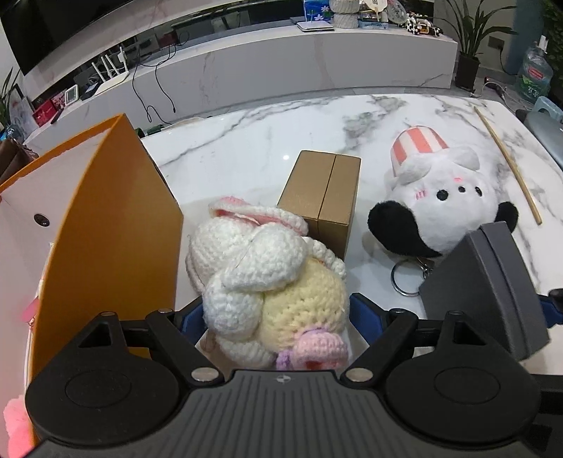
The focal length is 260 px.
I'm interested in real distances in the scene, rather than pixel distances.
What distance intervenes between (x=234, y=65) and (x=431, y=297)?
1187 mm

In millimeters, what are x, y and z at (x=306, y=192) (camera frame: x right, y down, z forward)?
(14, -26, 156)

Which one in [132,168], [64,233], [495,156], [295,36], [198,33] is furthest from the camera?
[198,33]

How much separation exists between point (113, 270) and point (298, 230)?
0.335 feet

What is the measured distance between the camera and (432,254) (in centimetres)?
14.9

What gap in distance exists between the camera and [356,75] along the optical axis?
41.91 inches

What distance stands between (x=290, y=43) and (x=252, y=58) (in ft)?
0.59

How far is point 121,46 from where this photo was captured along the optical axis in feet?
2.98

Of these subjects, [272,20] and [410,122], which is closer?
[410,122]

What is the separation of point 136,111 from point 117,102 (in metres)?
0.12

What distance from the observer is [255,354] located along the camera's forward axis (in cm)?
10.2

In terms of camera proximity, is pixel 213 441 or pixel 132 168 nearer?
pixel 213 441

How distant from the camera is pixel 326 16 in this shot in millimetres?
963

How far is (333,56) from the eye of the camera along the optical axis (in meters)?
0.98

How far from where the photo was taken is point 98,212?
0.376 feet

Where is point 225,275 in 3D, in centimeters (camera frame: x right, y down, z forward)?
(-2.2, 1.6, 10.0)

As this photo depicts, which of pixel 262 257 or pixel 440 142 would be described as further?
pixel 440 142

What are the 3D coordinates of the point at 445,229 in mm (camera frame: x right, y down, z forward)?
(98, -4, 136)

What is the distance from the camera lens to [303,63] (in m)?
1.00

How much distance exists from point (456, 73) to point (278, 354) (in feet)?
5.64

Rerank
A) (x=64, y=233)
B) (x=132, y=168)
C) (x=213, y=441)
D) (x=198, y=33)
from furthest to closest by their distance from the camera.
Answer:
(x=198, y=33), (x=132, y=168), (x=64, y=233), (x=213, y=441)

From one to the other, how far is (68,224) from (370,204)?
216mm

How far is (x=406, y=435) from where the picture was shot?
0.04m
